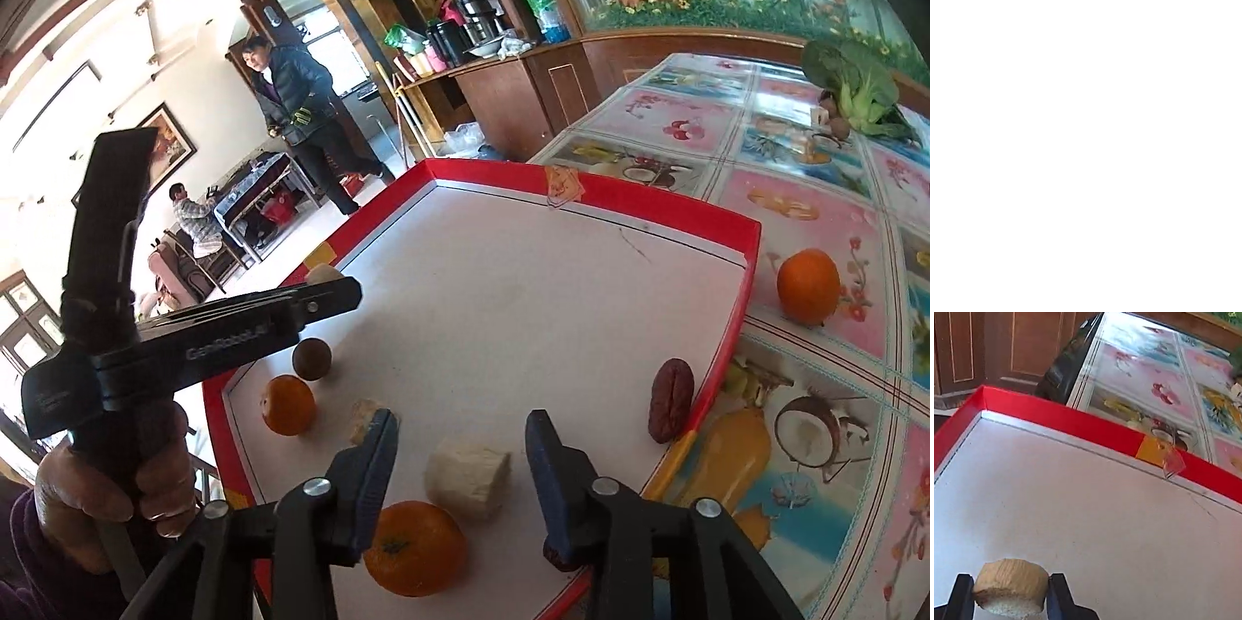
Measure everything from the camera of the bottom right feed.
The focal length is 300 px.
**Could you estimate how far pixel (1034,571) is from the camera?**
Seen from the camera, pixel (1034,571) lies at a depth of 103 millimeters.

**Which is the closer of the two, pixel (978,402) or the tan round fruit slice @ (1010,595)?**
Of pixel (978,402) and the tan round fruit slice @ (1010,595), nearest the camera position is the tan round fruit slice @ (1010,595).

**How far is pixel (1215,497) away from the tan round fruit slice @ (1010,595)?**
The real-world distance between pixel (1215,497) and the tan round fruit slice @ (1010,595) is approximately 192 millimeters.

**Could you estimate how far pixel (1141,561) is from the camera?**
Seen from the camera, pixel (1141,561) lies at a depth of 172 millimeters.

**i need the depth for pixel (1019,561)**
The range from the camera to pixel (1019,561) is 104 millimeters.

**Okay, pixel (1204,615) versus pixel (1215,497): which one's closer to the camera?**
Weighing pixel (1204,615) against pixel (1215,497) for camera distance, the nearer is pixel (1204,615).

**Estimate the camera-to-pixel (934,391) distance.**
Pixel (934,391) sits 1350 millimeters from the camera.

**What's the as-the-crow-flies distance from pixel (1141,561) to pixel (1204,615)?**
Pixel (1204,615) lies at a distance from pixel (1141,561) of about 53 millimeters.

